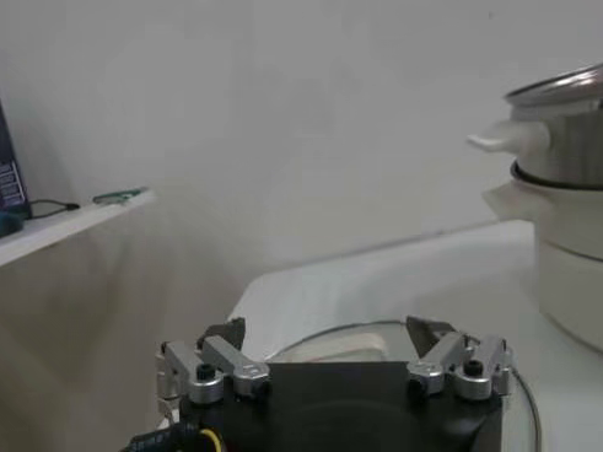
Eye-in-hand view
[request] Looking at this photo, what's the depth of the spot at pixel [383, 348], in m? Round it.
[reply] 0.33m
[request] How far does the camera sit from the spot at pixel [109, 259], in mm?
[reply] 832mm
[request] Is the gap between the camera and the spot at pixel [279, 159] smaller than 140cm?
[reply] Yes
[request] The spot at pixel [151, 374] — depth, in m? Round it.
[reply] 0.89m
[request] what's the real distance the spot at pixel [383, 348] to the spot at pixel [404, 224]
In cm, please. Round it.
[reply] 42cm
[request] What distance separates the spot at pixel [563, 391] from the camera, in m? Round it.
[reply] 0.30m
